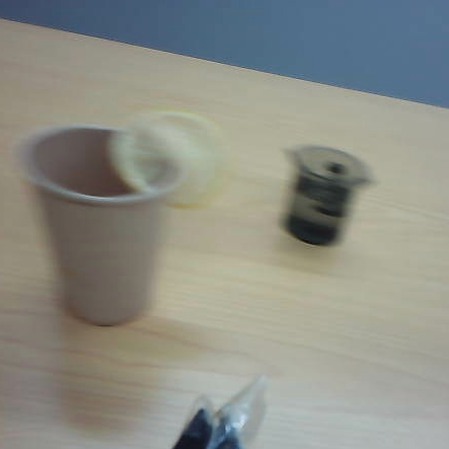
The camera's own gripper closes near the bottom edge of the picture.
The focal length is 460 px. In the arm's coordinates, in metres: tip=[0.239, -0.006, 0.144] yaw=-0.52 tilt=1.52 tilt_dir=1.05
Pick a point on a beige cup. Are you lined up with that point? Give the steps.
Beige cup: at (100, 228)
Where the gripper would land if it went straight down: below the image
Offset right in the image ≈ -0.060 m
Offset up in the image ≈ 0.122 m
Image right, in the arm's axes = (cos(yaw), sin(yaw)) = (cos(-0.52), sin(-0.52)) = (0.868, -0.497)
Image up, in the arm's axes = (-sin(yaw), cos(yaw)) = (0.497, 0.868)
Move = offset right · image right + offset up · image up = -0.060 · (0.868, -0.497) + 0.122 · (0.497, 0.868) = (0.009, 0.136) m
Target = tip + move = (0.239, -0.006) + (0.009, 0.136) = (0.248, 0.130) m
Distance to move = √(0.009² + 0.136²) = 0.136 m
Lined up (within 0.02 m)? 0.136 ≥ 0.02, so no
